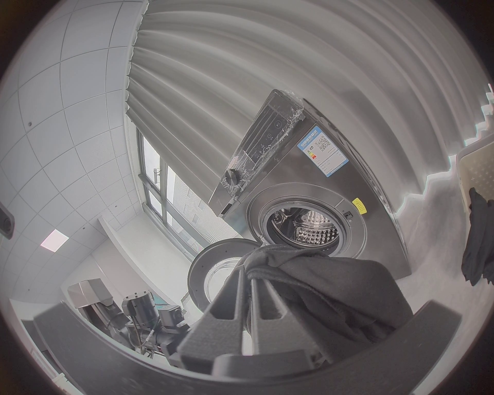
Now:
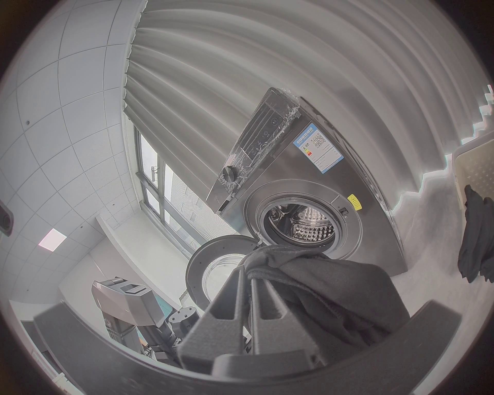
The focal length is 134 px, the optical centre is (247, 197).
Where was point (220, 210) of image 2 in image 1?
[222, 213]
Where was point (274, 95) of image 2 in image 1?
[278, 97]
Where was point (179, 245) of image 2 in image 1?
[182, 247]
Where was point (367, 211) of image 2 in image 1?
[371, 215]
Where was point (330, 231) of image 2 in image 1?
[334, 234]
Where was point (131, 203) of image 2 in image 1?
[134, 205]
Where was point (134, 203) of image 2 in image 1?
[136, 205]
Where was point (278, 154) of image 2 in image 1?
[282, 158]
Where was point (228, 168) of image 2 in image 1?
[230, 171]
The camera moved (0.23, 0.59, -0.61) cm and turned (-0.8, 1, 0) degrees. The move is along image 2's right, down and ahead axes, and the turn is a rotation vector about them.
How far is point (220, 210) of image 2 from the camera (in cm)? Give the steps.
In image 1: (222, 213)
Lens distortion: small
Without the rotation = (222, 213) rotated by (0.8, -1, 0) degrees = (220, 211)
Shift in y = 211 - 210 = 1 px, too small to triangulate
Depth by eye ≈ 63.9 cm
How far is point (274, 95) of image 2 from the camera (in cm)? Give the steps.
In image 1: (278, 97)
Lens distortion: too large to triangulate
Depth by eye ≈ 25.8 cm
